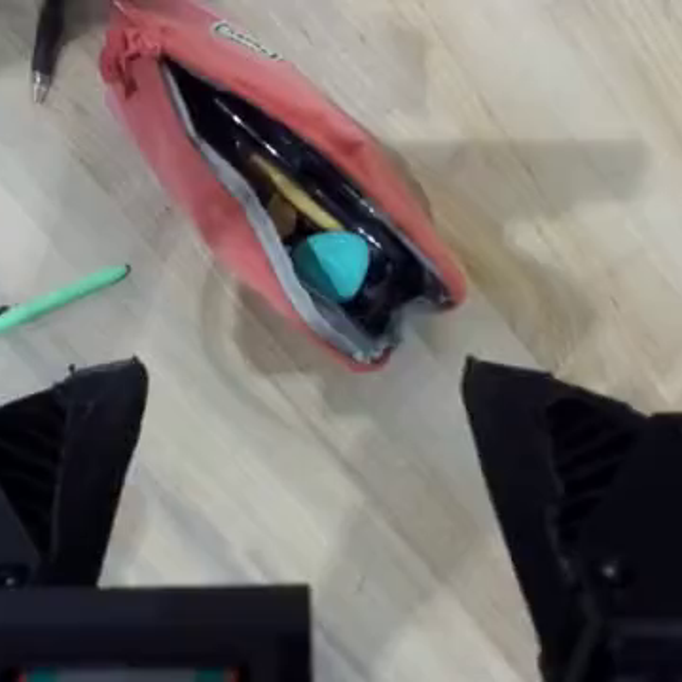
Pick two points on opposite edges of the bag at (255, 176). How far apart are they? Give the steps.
Physical size: about 8.9 cm
Edge pixels: (198, 226), (339, 106)
Size in pixels = sqrt((339 - 198)^2 + (226 - 106)^2) = 185 px
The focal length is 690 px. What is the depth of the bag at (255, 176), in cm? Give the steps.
Depth = focal length * physical size / size in pixels = 690 * 8.9 / 185 = 33.2 cm
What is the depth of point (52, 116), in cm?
40.5
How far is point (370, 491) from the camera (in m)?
0.45
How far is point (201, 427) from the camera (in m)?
0.45
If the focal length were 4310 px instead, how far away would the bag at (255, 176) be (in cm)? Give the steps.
Depth = focal length * physical size / size in pixels = 4310 * 8.9 / 185 = 207.3 cm
